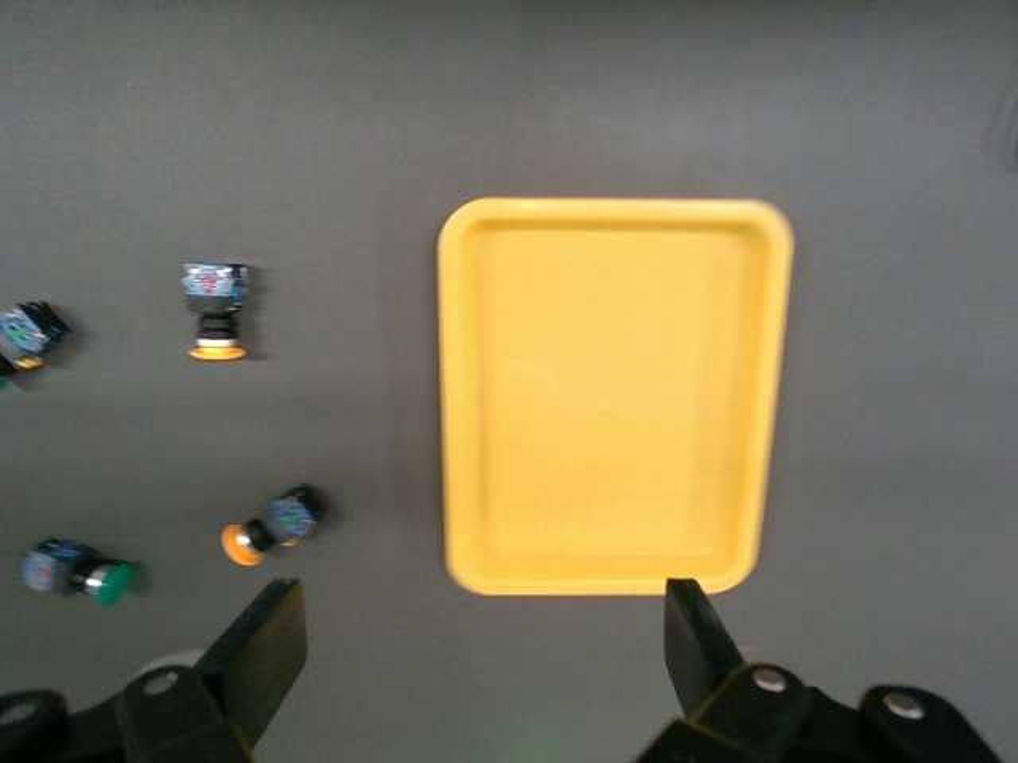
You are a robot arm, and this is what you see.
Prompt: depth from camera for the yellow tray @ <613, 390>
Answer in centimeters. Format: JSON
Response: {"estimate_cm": 52.2}

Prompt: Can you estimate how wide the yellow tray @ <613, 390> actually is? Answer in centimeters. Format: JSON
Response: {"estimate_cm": 27.1}

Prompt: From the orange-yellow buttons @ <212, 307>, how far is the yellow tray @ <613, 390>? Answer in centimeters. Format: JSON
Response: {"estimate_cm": 32.9}

